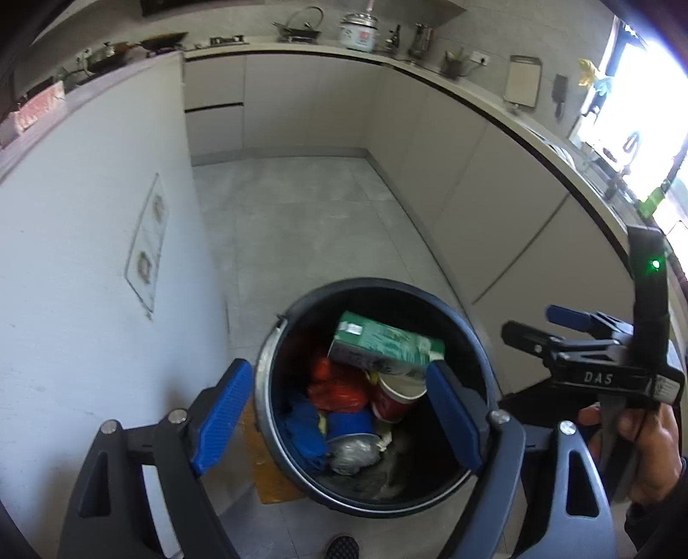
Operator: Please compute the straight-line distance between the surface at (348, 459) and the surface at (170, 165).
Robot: 50.5 centimeters
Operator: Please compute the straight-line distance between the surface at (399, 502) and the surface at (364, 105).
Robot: 188.1 centimeters
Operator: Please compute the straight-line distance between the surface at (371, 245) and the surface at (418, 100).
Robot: 84.4 centimeters
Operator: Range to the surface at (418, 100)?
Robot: 105.0 centimeters
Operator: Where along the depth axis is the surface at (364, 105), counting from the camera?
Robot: 140.0 centimeters
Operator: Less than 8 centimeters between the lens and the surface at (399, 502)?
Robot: No
